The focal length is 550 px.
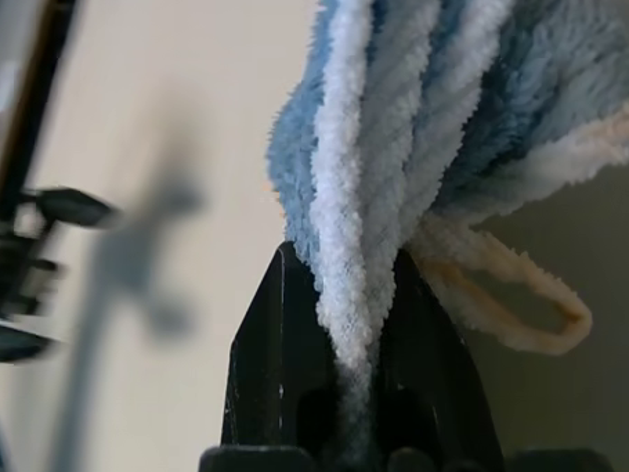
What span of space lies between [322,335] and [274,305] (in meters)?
0.012

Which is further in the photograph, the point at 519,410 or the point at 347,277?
the point at 519,410

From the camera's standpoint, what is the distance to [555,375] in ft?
0.479

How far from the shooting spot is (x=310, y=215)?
0.094 m

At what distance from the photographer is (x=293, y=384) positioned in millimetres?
79

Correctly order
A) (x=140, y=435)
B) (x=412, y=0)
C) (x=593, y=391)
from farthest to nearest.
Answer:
1. (x=140, y=435)
2. (x=593, y=391)
3. (x=412, y=0)

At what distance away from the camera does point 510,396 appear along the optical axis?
6.08 inches

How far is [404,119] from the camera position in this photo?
9.3cm

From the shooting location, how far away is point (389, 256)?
9.3 centimetres

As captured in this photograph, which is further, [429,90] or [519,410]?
[519,410]

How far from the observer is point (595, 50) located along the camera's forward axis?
0.324 feet

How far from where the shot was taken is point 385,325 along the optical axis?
0.090 metres

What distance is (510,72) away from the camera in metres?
0.102

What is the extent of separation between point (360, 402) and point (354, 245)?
0.079ft

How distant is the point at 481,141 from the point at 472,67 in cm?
1.9

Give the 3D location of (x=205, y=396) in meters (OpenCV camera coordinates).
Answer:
(-0.053, 0.078, 0.265)

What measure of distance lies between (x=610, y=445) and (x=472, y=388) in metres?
0.074

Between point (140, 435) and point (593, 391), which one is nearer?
point (593, 391)

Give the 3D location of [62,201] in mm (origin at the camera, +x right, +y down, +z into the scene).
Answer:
(-141, -19, 298)

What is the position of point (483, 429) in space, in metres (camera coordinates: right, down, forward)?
(0.023, 0.026, 0.076)

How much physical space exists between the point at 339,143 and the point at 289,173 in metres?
0.018

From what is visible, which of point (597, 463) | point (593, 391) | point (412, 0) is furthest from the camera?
point (593, 391)

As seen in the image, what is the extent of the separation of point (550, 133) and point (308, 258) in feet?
0.169
